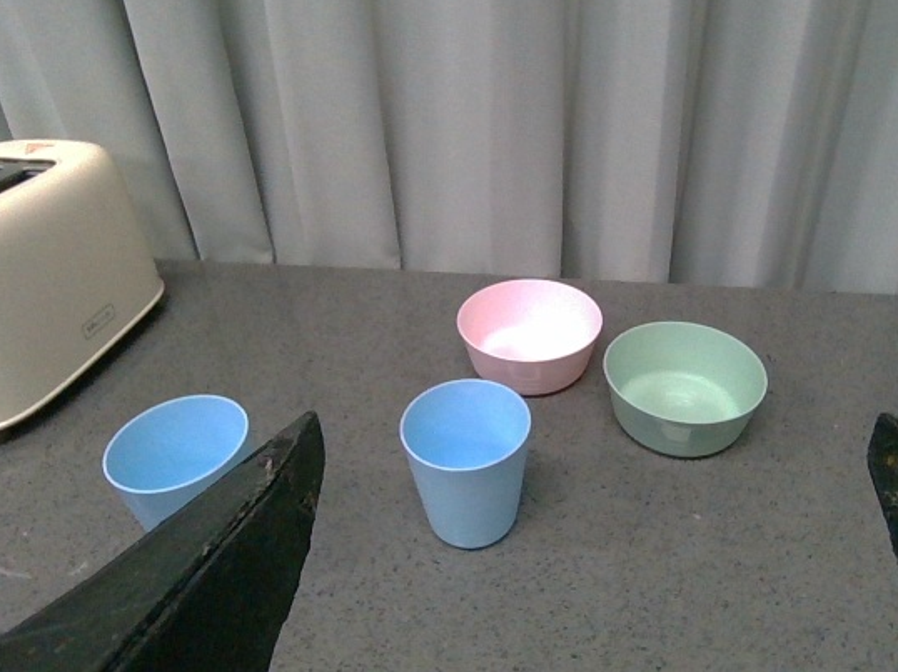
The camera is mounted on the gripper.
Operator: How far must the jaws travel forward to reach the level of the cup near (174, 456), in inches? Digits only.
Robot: 8
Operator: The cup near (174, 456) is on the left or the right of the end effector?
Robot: left
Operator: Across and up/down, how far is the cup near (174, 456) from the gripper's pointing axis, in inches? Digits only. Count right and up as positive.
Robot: [-9, -9]
